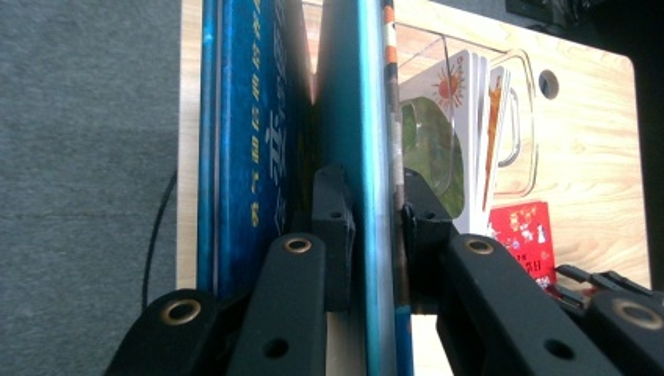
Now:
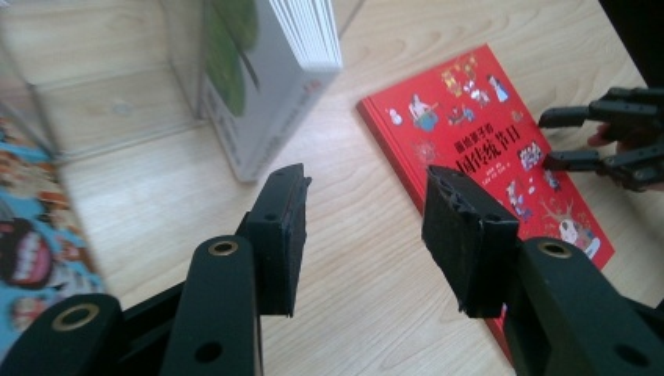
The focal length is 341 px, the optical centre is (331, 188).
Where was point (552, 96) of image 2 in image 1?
[574, 247]
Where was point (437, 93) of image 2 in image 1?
[503, 225]
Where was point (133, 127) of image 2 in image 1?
hidden
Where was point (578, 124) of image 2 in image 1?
[580, 281]
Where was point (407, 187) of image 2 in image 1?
hidden
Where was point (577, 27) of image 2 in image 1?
[616, 204]
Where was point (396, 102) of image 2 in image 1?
hidden
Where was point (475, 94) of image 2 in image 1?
[525, 233]
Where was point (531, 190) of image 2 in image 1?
hidden
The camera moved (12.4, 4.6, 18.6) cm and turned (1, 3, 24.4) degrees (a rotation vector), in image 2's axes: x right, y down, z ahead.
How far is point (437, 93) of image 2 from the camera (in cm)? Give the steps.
In image 1: (503, 225)
Lens distortion: small
Corrected for the turn = (503, 225) rotated by (-1, -3, -24.4) degrees = (483, 161)
Shift in y = 161 - 93 = 68 px
Pixels from centre = 161 - 188 = -27 px
Depth = (focal length * move down - pixels from centre * move ahead) / shift = (341 * 4.6 - (-27) * 18.6) / 68 = (1568.6 - (-502.2)) / 68 = 2070.8 / 68 = 30.5 cm
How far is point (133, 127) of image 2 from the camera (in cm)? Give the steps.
In image 1: hidden, so can't triangulate
Depth by eye: about 20.9 cm
